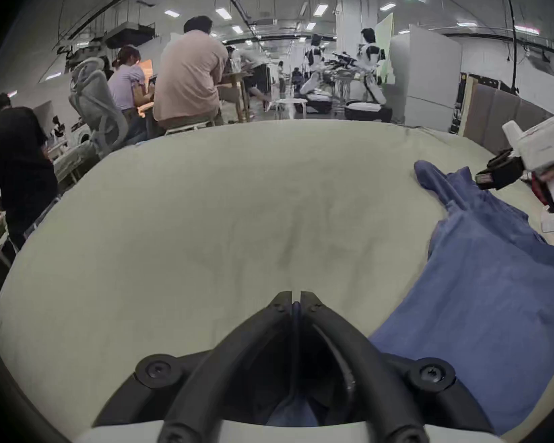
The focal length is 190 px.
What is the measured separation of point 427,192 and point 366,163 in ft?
0.472

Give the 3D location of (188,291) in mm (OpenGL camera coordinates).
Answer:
(-89, -70, -173)

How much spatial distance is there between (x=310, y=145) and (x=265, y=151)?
0.373 feet

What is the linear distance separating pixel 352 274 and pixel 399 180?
9.50 inches

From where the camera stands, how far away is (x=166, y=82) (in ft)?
2.524

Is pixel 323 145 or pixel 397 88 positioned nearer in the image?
pixel 323 145

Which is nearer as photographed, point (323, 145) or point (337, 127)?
point (323, 145)

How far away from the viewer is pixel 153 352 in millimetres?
123

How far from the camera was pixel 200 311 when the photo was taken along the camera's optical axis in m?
0.156

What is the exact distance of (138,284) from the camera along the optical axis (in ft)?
0.584

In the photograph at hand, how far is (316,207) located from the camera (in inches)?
10.19

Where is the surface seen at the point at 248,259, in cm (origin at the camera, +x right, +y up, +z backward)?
(-3.0, -4.0, -20.1)

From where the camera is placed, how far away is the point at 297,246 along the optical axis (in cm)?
20.9

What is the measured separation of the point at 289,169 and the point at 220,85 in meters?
1.247

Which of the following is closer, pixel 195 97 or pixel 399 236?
pixel 399 236

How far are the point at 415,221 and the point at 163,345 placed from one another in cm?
32.7

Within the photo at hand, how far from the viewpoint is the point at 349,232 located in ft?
0.719

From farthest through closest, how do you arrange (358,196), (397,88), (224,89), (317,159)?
(397,88)
(224,89)
(317,159)
(358,196)

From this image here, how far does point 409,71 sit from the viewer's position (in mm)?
1733

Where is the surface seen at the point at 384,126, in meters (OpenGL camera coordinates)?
(0.440, 0.394, -0.643)

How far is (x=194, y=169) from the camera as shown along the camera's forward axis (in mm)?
393

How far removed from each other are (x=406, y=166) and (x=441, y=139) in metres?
0.503

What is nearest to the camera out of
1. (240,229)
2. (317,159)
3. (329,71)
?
(240,229)
